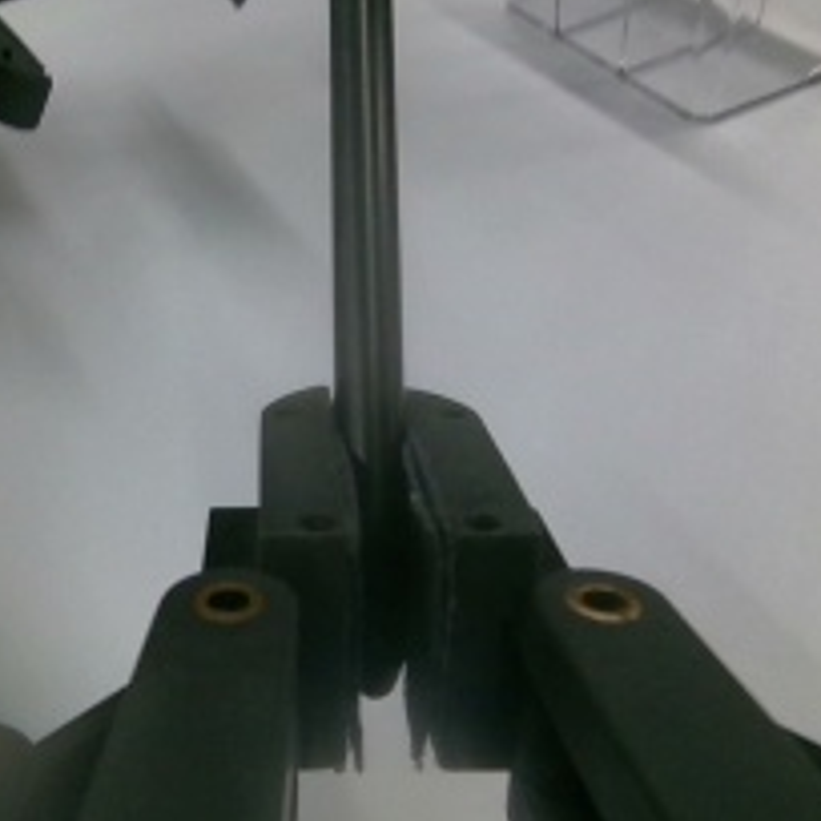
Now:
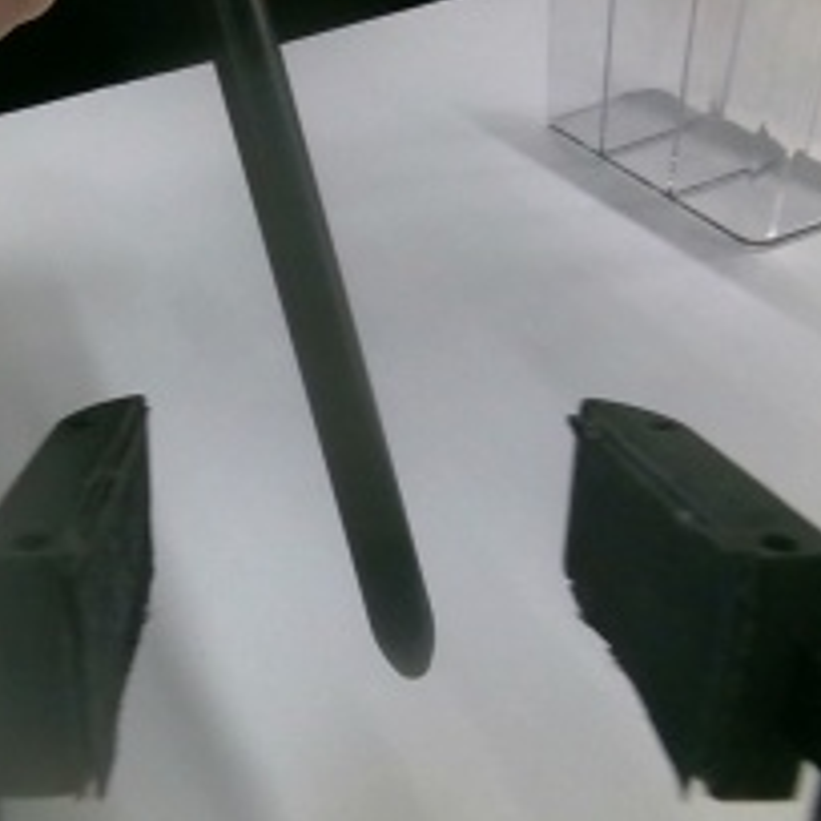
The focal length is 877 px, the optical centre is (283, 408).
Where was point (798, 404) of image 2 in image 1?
[728, 276]
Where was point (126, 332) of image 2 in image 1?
[86, 231]
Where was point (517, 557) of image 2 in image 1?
hidden
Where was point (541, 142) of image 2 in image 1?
[499, 24]
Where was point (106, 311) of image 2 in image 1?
[66, 212]
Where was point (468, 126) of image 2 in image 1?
[428, 10]
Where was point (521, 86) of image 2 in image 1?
out of view
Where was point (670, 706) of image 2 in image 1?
on the gripper
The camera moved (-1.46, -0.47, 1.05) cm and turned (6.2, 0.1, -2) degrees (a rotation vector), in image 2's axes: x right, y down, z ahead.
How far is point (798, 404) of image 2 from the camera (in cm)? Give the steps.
Same point in image 1: (728, 276)
Lens distortion: small
Corrected for the turn = (728, 276) rotated by (-6.2, -0.1, 2) degrees = (725, 387)
Disparity in x = 725 - 798 = -73 px
Pixels from centre = 725 - 283 = 442 px
Depth = (focal length * move right - pixels from centre * move ahead) / disparity = (877 * (-1.46) - 442 * 1.05) / (-73) = (-1280.42 - 464.1) / (-73) = -1744.52 / (-73) = 23.9 cm
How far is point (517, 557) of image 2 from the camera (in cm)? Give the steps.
Same point in image 1: hidden, so can't triangulate
Depth ≈ 20.7 cm
